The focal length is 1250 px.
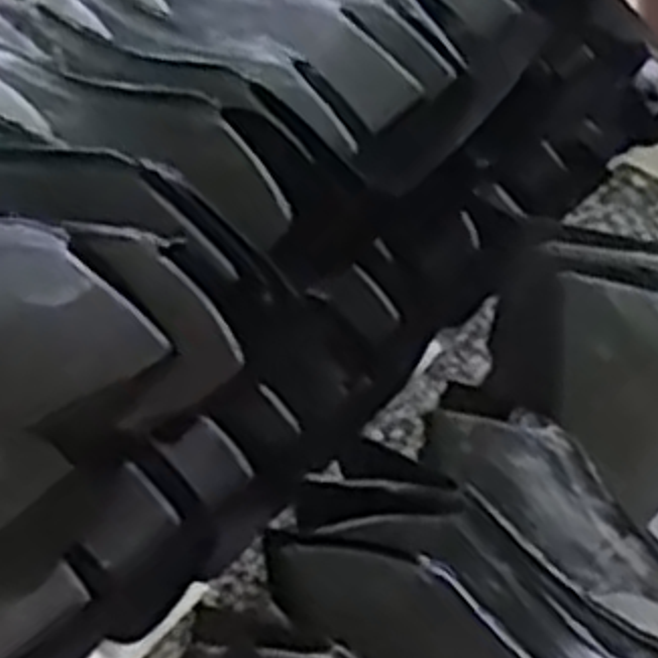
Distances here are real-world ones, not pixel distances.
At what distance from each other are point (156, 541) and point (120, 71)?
0.185 metres

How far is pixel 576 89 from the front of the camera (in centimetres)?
60.8

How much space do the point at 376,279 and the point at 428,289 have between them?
1.05 inches

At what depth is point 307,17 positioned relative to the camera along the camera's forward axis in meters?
0.523

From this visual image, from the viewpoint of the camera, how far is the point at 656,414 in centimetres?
45.2

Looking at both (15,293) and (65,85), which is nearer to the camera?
(15,293)

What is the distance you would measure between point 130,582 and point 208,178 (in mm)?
161

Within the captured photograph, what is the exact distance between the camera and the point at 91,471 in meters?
0.498

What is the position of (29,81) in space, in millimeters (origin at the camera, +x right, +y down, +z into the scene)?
(-114, -95, 504)

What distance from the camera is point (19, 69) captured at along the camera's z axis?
0.504 m

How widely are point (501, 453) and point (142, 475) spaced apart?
143 millimetres

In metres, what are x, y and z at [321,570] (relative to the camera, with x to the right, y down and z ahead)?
(-0.002, 0.084, 0.440)

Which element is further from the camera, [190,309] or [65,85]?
[65,85]

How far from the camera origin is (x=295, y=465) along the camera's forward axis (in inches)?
20.61

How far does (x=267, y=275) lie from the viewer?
48.4cm

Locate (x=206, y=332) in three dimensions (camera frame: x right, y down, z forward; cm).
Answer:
(-4.3, 0.1, 45.9)

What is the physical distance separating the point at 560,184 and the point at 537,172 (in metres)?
0.014

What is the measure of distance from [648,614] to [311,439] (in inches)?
6.39

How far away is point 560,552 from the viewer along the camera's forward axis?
0.463m

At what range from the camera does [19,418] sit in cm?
47.8
